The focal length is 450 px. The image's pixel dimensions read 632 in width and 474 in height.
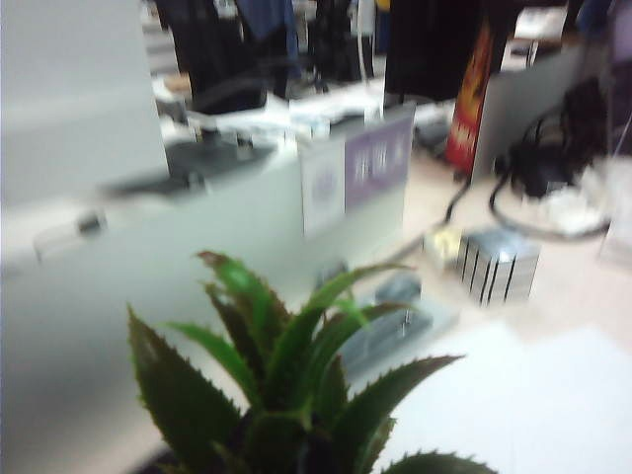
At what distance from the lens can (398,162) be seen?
1.686 feet

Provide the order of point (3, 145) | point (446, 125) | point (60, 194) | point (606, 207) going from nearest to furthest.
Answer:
1. point (3, 145)
2. point (60, 194)
3. point (606, 207)
4. point (446, 125)

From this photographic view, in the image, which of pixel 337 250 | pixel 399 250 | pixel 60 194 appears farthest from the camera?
pixel 399 250

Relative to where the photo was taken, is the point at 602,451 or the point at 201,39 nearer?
the point at 602,451

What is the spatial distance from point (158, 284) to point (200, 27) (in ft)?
5.472

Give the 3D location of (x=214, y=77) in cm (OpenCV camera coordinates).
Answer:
(-44.2, -64.7, 181.0)

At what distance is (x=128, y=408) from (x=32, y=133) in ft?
0.763

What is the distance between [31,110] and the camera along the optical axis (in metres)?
0.354

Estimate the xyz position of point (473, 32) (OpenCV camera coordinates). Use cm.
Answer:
(25.3, -35.0, 76.6)

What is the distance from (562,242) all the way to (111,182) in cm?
52.8

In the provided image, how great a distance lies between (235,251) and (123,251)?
0.315ft

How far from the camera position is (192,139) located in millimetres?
735

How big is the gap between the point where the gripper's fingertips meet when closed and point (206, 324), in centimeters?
31.1

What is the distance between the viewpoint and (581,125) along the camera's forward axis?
0.820 m

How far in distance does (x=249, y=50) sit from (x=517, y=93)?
145.8 cm

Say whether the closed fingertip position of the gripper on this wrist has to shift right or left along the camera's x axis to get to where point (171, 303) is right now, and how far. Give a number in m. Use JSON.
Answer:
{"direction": "left", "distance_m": 0.111}

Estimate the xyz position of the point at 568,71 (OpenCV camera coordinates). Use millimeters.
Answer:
(455, -311, 842)

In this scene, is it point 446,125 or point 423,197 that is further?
point 446,125

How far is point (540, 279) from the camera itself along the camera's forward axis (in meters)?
0.505

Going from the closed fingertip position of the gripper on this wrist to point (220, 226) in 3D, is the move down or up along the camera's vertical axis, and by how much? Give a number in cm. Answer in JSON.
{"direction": "up", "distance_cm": 4.7}

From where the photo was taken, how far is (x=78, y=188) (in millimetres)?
397

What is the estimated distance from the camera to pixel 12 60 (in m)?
0.336

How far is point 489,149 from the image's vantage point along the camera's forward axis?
0.735 metres

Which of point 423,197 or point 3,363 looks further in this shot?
point 423,197

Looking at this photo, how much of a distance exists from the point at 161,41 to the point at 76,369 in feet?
11.600

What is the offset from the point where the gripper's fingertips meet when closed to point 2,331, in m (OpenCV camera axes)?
(-0.183, 0.018, 0.173)

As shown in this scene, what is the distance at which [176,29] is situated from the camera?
66.97 inches
